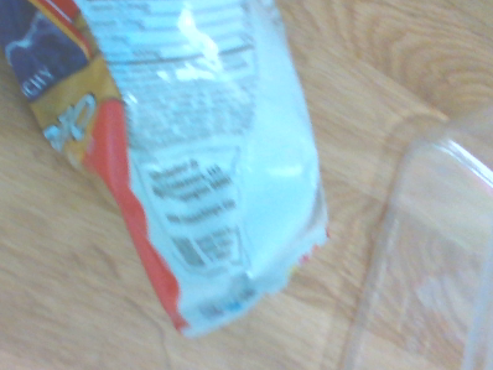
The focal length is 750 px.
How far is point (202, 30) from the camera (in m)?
0.206
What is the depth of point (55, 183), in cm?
24.3
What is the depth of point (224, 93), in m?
0.211
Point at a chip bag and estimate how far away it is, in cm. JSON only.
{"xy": [172, 123], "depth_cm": 20.5}
